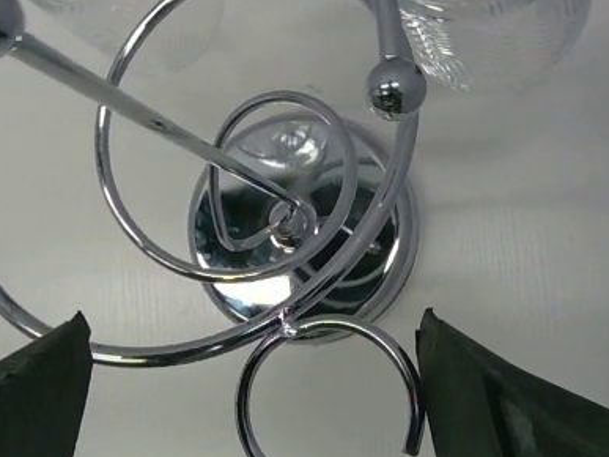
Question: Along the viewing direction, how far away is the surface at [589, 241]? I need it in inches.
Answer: The surface at [589, 241] is at a depth of 14.2 in.

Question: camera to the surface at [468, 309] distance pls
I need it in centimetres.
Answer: Along the camera's viewing axis, the surface at [468, 309] is 37.3 cm out.

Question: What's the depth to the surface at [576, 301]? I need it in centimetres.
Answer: The camera is separated from the surface at [576, 301] by 35.9 cm.

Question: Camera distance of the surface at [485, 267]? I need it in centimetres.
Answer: The distance from the camera to the surface at [485, 267] is 37.3 cm.

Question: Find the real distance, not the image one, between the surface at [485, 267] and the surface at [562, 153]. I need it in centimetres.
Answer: The actual distance between the surface at [485, 267] and the surface at [562, 153] is close to 8.0 cm.

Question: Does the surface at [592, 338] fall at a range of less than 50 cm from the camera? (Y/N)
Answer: Y

